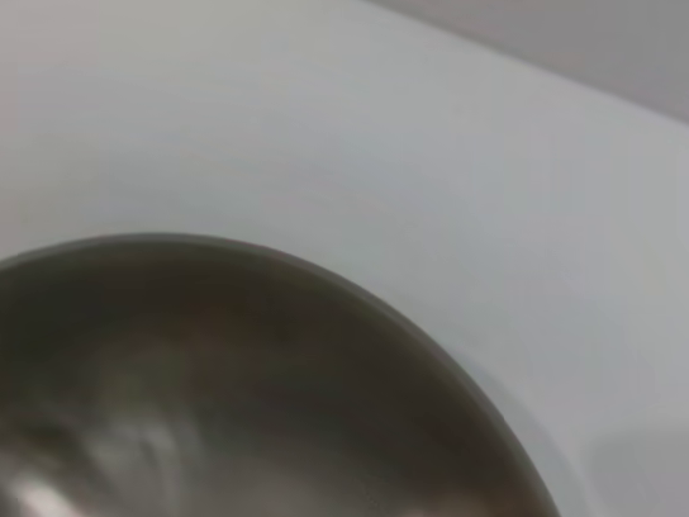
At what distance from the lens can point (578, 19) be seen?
1.105ft

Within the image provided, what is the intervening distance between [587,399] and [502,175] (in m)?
0.10

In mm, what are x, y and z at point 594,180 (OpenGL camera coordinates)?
(106, 33, -328)

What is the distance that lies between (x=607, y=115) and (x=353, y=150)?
0.12 meters

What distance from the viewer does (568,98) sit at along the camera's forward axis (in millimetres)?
349

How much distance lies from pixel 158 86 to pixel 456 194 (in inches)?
5.44

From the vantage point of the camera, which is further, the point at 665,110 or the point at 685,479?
the point at 665,110

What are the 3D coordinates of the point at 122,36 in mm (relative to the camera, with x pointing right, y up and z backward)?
(-100, 100, -351)

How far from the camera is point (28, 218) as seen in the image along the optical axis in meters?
0.30

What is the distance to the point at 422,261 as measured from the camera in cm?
30.5

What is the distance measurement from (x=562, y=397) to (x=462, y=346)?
0.132ft

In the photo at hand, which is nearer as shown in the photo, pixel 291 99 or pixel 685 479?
pixel 685 479

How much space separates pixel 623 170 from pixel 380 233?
11.0 centimetres

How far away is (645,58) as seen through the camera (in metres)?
0.34

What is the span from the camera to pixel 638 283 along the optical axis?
0.30m

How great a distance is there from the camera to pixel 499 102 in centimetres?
34.6

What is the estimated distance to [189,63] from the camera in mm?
347

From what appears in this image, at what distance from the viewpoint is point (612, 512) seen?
0.26m

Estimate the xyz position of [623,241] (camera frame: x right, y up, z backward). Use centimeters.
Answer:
(11.4, 0.7, -31.4)

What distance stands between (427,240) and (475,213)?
0.03m
